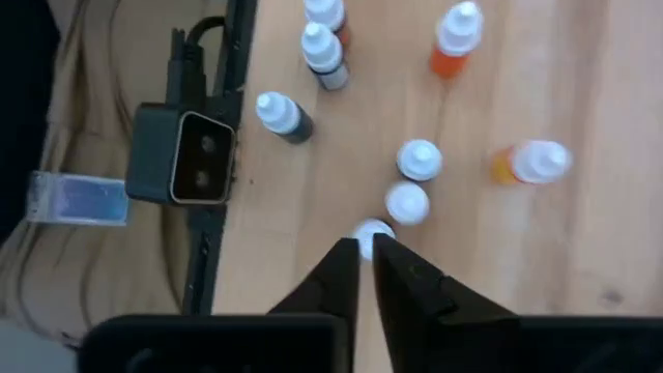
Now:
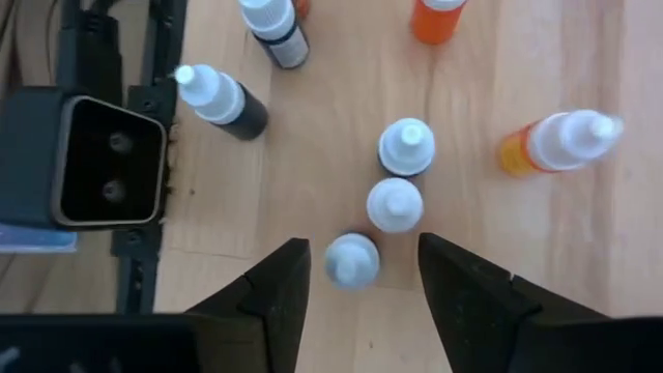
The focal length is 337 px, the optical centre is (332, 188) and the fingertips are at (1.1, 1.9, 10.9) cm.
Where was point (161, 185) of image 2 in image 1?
[229, 176]
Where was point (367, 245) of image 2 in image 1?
[386, 229]
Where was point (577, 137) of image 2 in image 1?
[541, 161]
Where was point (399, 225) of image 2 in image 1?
[409, 218]
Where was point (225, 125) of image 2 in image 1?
[282, 134]
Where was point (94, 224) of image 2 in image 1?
[190, 202]
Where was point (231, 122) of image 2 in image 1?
[288, 133]
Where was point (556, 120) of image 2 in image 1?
[528, 147]
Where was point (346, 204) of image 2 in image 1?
[370, 197]
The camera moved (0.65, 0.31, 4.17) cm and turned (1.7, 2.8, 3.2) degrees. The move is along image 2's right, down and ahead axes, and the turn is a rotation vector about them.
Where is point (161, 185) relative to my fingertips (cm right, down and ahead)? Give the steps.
In image 1: (229, 176)
Lens distortion: small
With the camera's turn undone = (229, 176) rotated by (-1.7, -2.8, -3.2) degrees = (211, 192)
Disparity in x = 211 − 161 = 50 px
Pixels from centre = 211 − 332 = -121 px
Depth = (focal length × move right − pixels from centre × move ahead) ÷ disparity = (337 × 0.65 − (-121) × 4.17) ÷ 50 = (219.05 − (-504.57)) ÷ 50 = 723.62 ÷ 50 = 14.5 cm
Right of the camera = (x − centre x) × depth ÷ focal length = (161 − 332) × 14.5 ÷ 337 = -7.4 cm
Down from the camera = (y − centre y) × depth ÷ focal length = (185 − 188) × 14.5 ÷ 337 = -0.1 cm
Offset = (right, down, depth) − fingertips = (-7.4, -0.1, 14.5) − (1.1, 1.9, 10.9) = (-8.5, -2.0, 3.6) cm
Between the fingers? no
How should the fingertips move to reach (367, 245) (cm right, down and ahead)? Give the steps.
In image 1: (386, 229)
Lens distortion: small, but the point shifts too little to triangulate reliably
Depth ≈ 10.5 cm
Right of the camera = (x − centre x) × depth ÷ focal length = (367 − 332) × 10.5 ÷ 337 = 1.1 cm
Down from the camera = (y − centre y) × depth ÷ focal length = (245 − 188) × 10.5 ÷ 337 = 1.8 cm
Offset = (right, down, depth) − fingertips = (1.1, 1.8, 10.5) − (1.1, 1.9, 10.9) = (0.0, -0.1, -0.4) cm
Between the fingers? yes
